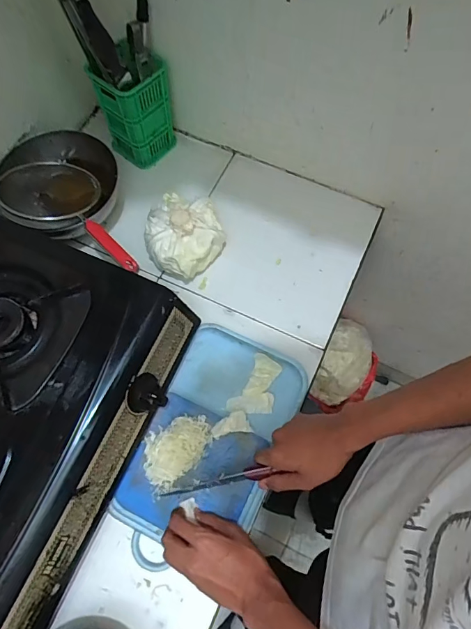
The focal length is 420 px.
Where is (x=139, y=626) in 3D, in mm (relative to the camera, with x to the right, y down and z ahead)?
(-124, 400, 541)

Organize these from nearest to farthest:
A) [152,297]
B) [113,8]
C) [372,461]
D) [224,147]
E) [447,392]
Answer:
[447,392] → [372,461] → [152,297] → [113,8] → [224,147]

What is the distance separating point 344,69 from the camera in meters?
0.603

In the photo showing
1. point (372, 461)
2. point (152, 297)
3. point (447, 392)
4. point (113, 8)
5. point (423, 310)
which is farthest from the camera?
point (423, 310)

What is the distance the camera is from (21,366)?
53.5cm

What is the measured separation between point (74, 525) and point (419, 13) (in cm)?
73.1

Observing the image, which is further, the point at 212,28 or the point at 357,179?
the point at 357,179

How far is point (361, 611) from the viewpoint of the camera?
41.4 centimetres

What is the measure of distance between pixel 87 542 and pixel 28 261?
39.0cm

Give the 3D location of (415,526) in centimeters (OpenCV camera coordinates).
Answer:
(15.6, 18.4, 36.5)

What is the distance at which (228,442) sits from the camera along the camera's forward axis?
59.5cm

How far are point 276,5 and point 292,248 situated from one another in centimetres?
35.3

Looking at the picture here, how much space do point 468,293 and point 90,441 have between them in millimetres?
778

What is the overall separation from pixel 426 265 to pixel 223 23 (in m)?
0.577

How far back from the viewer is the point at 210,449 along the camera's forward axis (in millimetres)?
591

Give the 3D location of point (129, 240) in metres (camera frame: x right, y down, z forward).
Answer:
(-0.200, -0.139, 0.799)

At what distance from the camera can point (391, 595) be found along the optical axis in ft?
1.198

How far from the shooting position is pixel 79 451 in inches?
20.45

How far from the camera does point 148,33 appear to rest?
67.2 centimetres

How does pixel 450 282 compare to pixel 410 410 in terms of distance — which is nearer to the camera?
pixel 410 410

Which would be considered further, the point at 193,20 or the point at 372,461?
the point at 193,20

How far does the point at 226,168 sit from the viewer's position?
84.3cm

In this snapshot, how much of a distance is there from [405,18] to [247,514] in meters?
0.658
